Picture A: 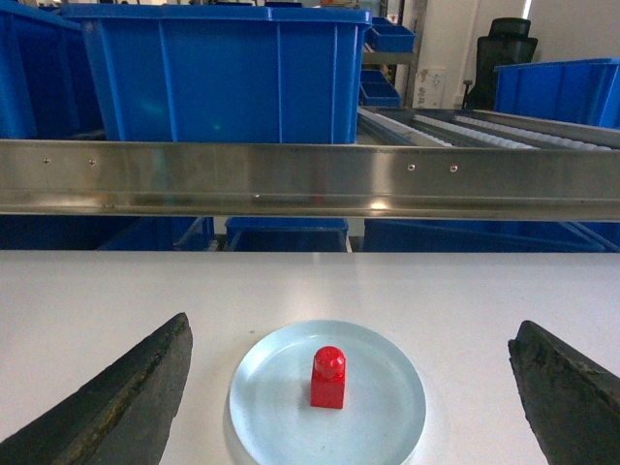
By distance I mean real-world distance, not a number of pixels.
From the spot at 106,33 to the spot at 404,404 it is 51.0 centimeters.
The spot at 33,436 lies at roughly 6.0 centimeters from the camera.
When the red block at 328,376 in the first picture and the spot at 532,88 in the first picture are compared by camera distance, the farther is the spot at 532,88 in the first picture.
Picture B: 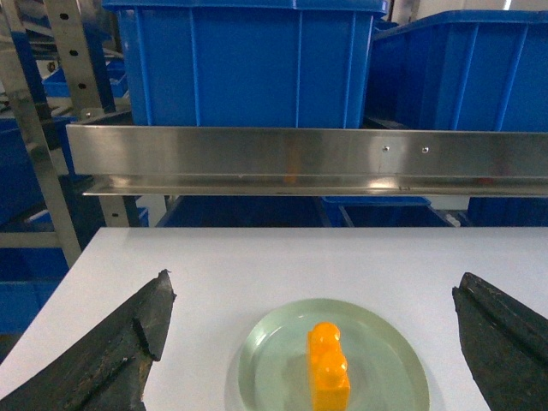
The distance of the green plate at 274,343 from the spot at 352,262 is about 19.0 centimeters.
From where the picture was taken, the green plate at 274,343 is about 37.5 centimeters away.
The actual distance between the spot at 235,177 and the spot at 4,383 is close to 34.0 centimeters.
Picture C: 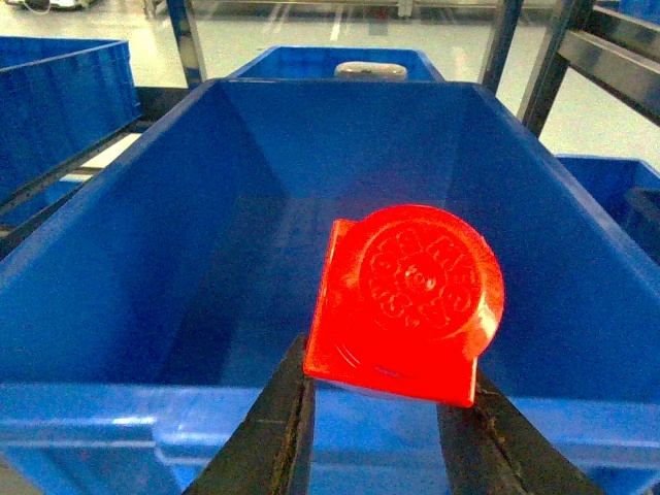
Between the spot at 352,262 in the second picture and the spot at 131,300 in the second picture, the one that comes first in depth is the spot at 131,300 in the second picture.
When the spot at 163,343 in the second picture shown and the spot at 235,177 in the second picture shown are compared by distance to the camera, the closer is the spot at 163,343 in the second picture shown.
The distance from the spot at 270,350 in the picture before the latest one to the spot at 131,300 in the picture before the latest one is 31.3 centimeters.
